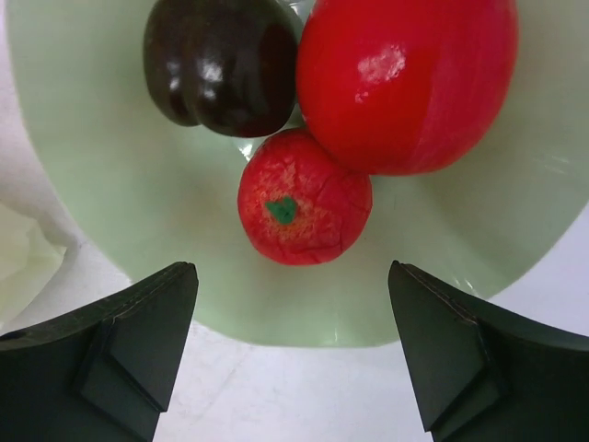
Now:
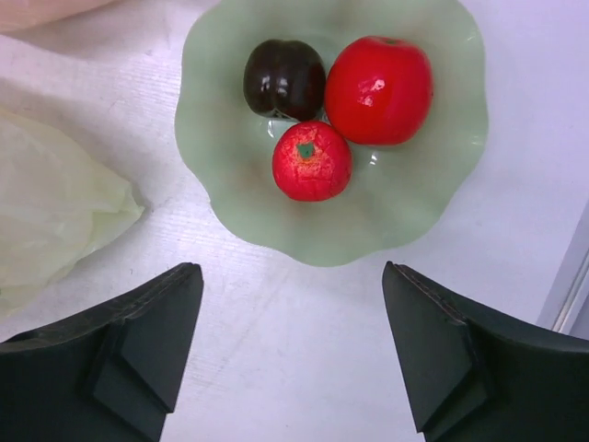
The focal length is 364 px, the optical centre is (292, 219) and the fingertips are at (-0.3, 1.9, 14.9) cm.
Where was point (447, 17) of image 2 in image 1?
out of view
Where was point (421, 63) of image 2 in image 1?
[499, 9]
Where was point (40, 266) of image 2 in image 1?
out of view
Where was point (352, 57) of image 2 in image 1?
[346, 6]
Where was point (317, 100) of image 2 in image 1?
[284, 92]
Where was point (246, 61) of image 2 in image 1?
[143, 28]
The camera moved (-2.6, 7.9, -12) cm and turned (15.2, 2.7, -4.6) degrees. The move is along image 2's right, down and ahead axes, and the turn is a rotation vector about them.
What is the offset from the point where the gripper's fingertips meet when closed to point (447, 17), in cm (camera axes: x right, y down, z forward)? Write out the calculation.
Match in image 1: out of view, so can't triangulate
Depth: about 24.3 cm
Right of the camera: about 10.5 cm
Down from the camera: about -13.7 cm
Offset = (right, down, depth) - fingertips = (10.5, -13.7, 24.3) - (-0.3, 1.9, 14.9) = (10.8, -15.6, 9.4) cm
Would the fingertips close on that exact spot? no
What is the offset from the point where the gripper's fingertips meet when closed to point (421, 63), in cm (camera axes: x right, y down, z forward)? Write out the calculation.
Match in image 1: (499, 9)
Lens distortion: small
With the camera's turn undone = (499, 9) rotated by (-15.2, -2.7, 4.6) degrees = (469, 140)
Shift in y = 140 - 63 = 77 px
Pixels from centre = 140 - 219 = -79 px
Depth = (focal length * move down - pixels from centre * move ahead) / shift = (364 * 7.9 - (-79) * (-12)) / 77 = (2875.6 - 948) / 77 = 1927.6 / 77 = 25.0 cm
Right of the camera: about 9.0 cm
Down from the camera: about -10.9 cm
Offset = (right, down, depth) - fingertips = (9.0, -10.9, 25.0) - (-0.3, 1.9, 14.9) = (9.3, -12.8, 10.1) cm
Would the fingertips close on that exact spot? no
